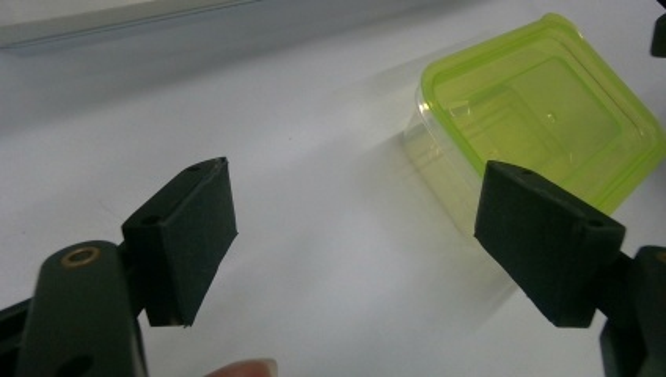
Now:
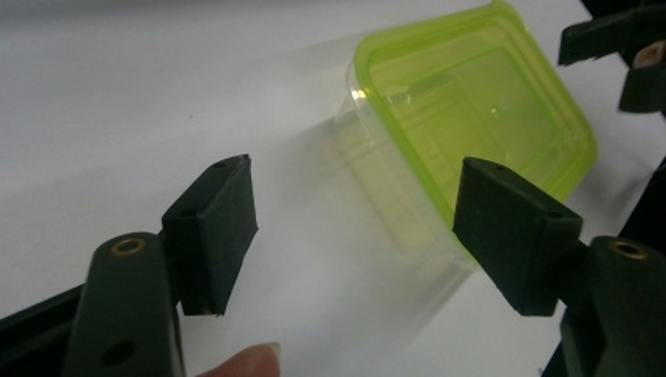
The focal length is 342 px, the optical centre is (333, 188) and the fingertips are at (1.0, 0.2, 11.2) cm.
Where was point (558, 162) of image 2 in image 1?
[623, 158]
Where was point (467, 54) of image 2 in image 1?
[523, 65]
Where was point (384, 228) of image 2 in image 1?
[452, 225]
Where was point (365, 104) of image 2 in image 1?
[430, 117]
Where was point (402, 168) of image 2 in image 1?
[468, 169]
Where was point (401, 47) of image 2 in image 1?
[463, 67]
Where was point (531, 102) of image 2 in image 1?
[590, 104]
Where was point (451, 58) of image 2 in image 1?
[508, 71]
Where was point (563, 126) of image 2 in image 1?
[627, 123]
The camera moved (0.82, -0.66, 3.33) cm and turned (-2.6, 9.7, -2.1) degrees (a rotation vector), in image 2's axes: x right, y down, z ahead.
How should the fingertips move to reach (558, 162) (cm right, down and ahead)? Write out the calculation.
Same point in image 1: (623, 158)
Lens distortion: small
Without the rotation = (623, 158) rotated by (2.6, -9.7, 2.1) degrees = (537, 155)
Shift in x = 537 − 558 = -21 px
Pixels from centre = 537 − 333 = 204 px
Depth = (focal length × move right − pixels from centre × move ahead) ÷ shift = (342 × 0.82 − 204 × 3.33) ÷ (-21) = (280.44 − 679.32) ÷ (-21) = -398.88 ÷ (-21) = 19.0 cm
Right of the camera = (x − centre x) × depth ÷ focal length = (558 − 333) × 19.0 ÷ 342 = 12.5 cm
Down from the camera = (y − centre y) × depth ÷ focal length = (162 − 188) × 19.0 ÷ 342 = -1.4 cm
Offset = (right, down, depth) − fingertips = (12.5, -1.4, 19.0) − (1.0, 0.2, 11.2) = (11.5, -1.6, 7.8) cm
Would the fingertips close on that exact spot? no
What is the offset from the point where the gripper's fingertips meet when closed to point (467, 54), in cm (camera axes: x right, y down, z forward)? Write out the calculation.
Same point in image 1: (523, 65)
Lens distortion: small
Without the rotation = (523, 65) rotated by (2.6, -9.7, 2.1) degrees = (460, 63)
Shift in y = 63 − 54 = 9 px, too small to triangulate
Depth ≈ 19.1 cm
Right of the camera = (x − centre x) × depth ÷ focal length = (467 − 333) × 19.1 ÷ 342 = 7.5 cm
Down from the camera = (y − centre y) × depth ÷ focal length = (54 − 188) × 19.1 ÷ 342 = -7.5 cm
Offset = (right, down, depth) − fingertips = (7.5, -7.5, 19.1) − (1.0, 0.2, 11.2) = (6.5, -7.7, 7.9) cm
Would the fingertips close on that exact spot? no
